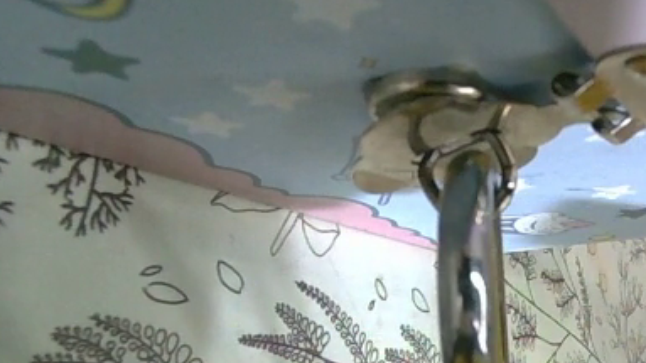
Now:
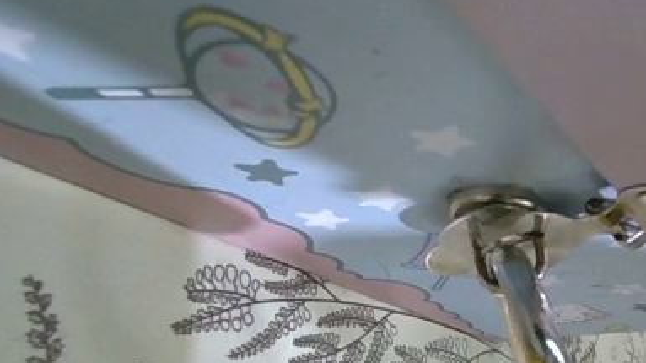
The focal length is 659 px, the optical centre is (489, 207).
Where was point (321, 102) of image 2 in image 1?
moved
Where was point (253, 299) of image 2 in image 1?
out of view
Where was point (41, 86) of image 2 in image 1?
out of view
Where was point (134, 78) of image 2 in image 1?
out of view
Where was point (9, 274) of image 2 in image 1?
out of view
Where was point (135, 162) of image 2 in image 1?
out of view
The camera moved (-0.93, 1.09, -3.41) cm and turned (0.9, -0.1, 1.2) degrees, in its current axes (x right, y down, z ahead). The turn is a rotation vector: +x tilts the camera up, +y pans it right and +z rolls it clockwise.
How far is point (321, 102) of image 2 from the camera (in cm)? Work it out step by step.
In image 1: it moved, so can't triangulate
Estimated depth ≈ 6.5 cm
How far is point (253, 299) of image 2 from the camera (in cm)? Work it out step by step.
In image 1: out of view, so can't triangulate
Estimated depth ≈ 10.1 cm
